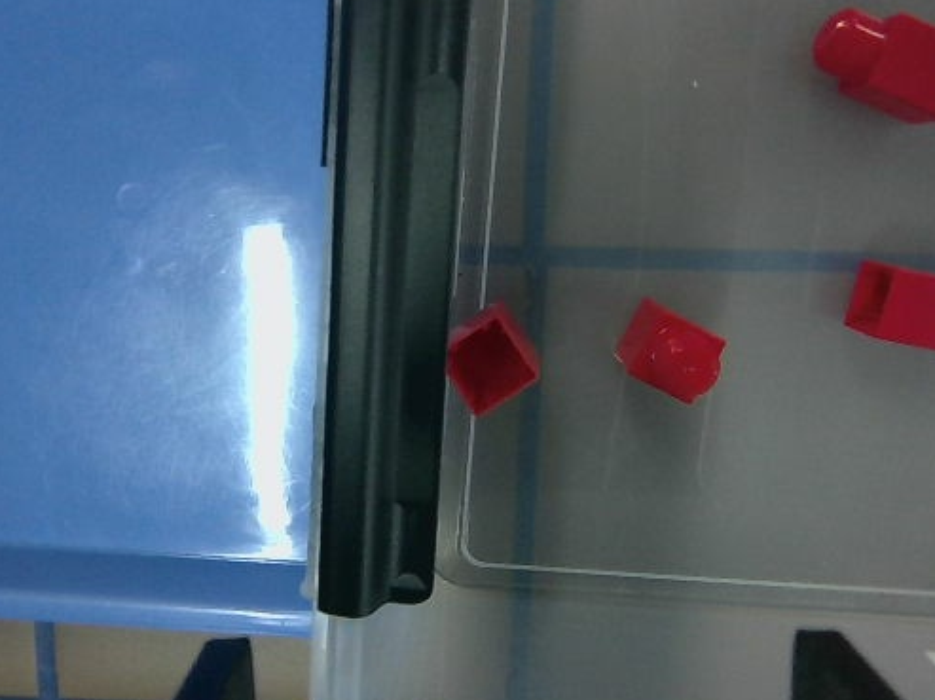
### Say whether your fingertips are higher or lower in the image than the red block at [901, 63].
lower

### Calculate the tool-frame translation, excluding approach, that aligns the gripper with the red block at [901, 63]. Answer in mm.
right: 167 millimeters; up: 144 millimeters

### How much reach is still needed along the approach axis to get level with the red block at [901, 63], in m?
approx. 0.210 meters

